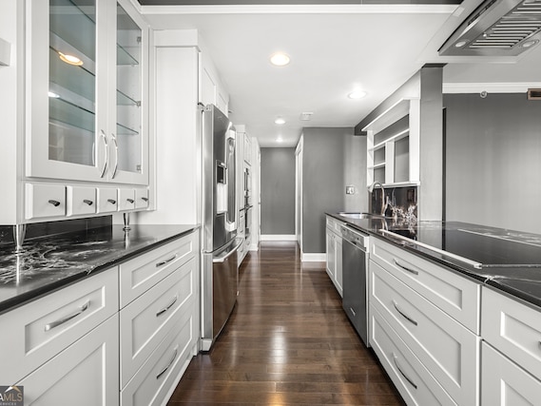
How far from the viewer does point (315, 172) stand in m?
5.03

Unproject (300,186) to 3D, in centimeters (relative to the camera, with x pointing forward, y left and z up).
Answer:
(541, -61, 32)

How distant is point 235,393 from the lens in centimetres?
162

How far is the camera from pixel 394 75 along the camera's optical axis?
2.75m

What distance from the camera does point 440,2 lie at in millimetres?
1762

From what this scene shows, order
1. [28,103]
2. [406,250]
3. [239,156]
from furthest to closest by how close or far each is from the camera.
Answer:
[239,156] > [406,250] > [28,103]

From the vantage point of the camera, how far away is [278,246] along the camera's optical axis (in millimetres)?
6436

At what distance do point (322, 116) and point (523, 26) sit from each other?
296 cm

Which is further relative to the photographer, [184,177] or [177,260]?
[184,177]

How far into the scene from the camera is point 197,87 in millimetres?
2032

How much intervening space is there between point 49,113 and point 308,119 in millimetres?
3819

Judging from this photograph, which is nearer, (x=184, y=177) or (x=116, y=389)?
(x=116, y=389)

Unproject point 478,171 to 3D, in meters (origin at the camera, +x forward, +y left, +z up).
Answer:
(3.06, -2.33, 0.35)

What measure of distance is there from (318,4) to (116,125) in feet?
4.90

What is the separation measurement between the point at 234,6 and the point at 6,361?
208 centimetres

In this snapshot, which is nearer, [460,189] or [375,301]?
[375,301]

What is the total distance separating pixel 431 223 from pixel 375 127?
205 cm

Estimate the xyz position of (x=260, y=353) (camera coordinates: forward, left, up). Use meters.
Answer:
(2.05, 0.08, -1.14)

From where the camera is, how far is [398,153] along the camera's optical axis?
11.2ft

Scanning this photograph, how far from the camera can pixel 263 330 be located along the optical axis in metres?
2.40

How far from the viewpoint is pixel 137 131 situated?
1809 mm

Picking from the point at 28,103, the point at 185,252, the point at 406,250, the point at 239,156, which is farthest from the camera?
the point at 239,156

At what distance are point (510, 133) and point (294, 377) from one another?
3.47 meters
